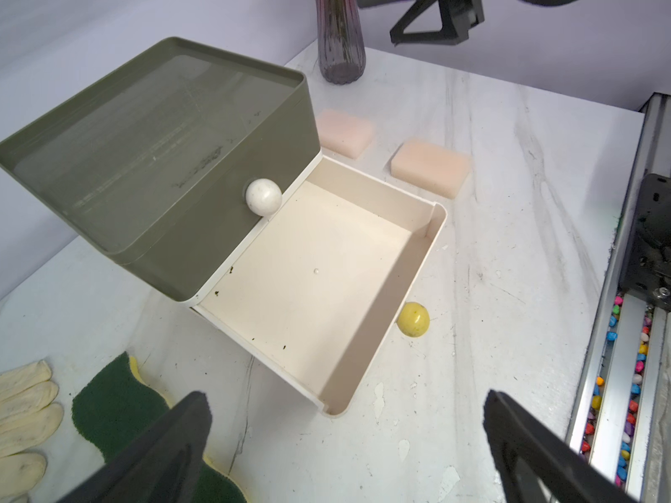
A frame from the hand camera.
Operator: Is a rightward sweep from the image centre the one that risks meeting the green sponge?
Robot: no
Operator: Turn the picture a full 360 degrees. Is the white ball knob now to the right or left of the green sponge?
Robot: right
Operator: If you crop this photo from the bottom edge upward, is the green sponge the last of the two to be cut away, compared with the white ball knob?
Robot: no
